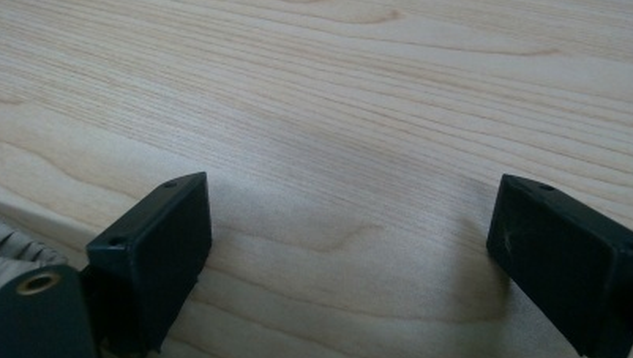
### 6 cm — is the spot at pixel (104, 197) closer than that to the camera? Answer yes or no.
No

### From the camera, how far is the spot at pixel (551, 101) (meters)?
0.123 m or so.

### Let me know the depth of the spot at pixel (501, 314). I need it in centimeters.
About 9.1 cm.

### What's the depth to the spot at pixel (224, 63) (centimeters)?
Roughly 13.0 cm from the viewpoint.

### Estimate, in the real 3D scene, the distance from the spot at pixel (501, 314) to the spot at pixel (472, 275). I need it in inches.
Best guess: 0.5 in.

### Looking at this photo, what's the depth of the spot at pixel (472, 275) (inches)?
The spot at pixel (472, 275) sits about 3.8 in away.

